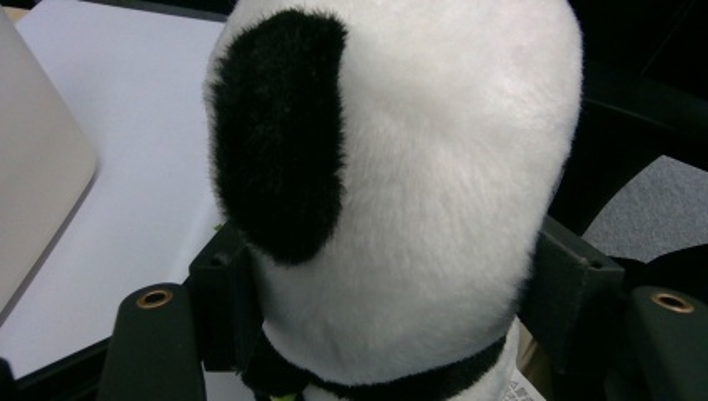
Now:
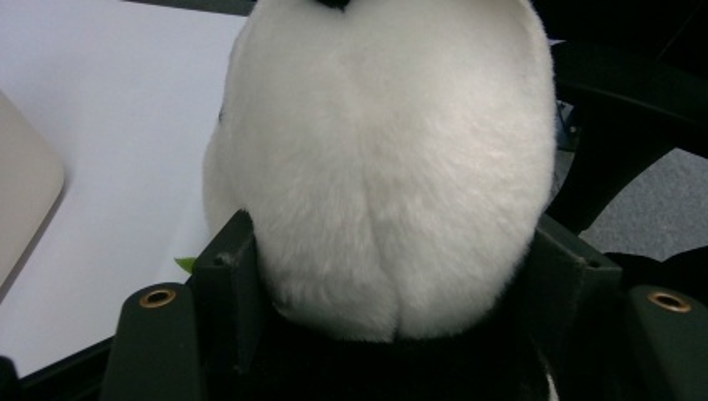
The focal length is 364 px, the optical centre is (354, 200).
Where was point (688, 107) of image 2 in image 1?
[672, 116]
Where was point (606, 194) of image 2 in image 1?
[600, 200]
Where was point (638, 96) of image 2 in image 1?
[626, 105]
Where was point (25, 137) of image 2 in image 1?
[67, 124]
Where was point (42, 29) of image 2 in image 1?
[76, 34]
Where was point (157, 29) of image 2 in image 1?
[181, 36]
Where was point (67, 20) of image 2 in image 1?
[99, 27]
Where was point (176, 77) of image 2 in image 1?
[197, 79]
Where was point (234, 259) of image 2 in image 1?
on the gripper
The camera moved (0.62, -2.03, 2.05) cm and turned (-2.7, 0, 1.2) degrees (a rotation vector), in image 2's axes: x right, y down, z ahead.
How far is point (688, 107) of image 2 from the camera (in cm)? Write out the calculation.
Same point in image 1: (672, 116)
Lens distortion: small
Corrected for the turn = (672, 116) rotated by (2.7, 0, -1.2) degrees = (674, 91)
Shift in y = 91 - 107 = -16 px
Pixels from centre = 91 - 200 = -109 px
Depth = (focal length * move down - pixels from centre * move ahead) / shift = (364 * (-2.03) - (-109) * 2.05) / (-16) = (-738.92 - (-223.45)) / (-16) = -515.47 / (-16) = 32.2 cm
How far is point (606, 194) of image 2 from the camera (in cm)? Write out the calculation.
Same point in image 1: (600, 200)
Lens distortion: small
Corrected for the turn = (600, 200) rotated by (2.7, 0, -1.2) degrees = (600, 178)
Shift in y = 178 - 194 = -16 px
Pixels from centre = 178 - 200 = -22 px
Depth = (focal length * move down - pixels from centre * move ahead) / shift = (364 * (-2.03) - (-22) * 2.05) / (-16) = (-738.92 - (-45.1)) / (-16) = -693.82 / (-16) = 43.4 cm
